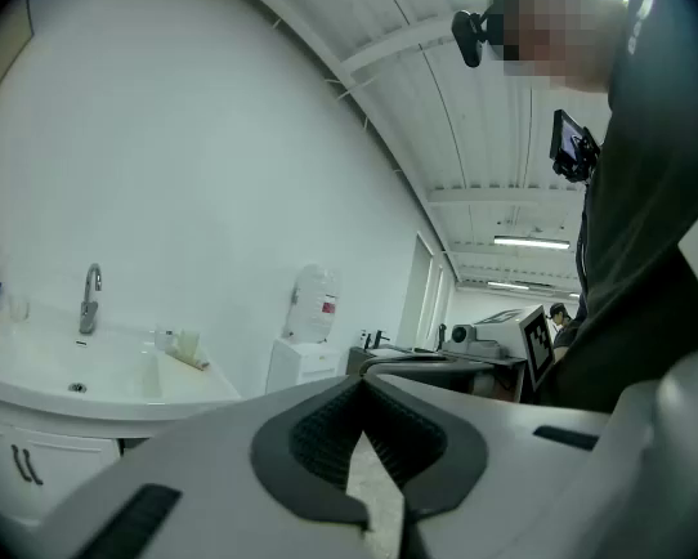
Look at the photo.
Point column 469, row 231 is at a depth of 3.10 meters.
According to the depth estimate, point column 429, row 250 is 3.27 meters from the camera.
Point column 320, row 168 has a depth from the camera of 1.25 meters.
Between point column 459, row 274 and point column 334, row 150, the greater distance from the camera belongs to point column 459, row 274.
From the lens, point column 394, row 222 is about 2.13 meters away.
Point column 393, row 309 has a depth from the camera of 2.29 meters.
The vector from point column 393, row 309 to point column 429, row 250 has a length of 1.60 meters.
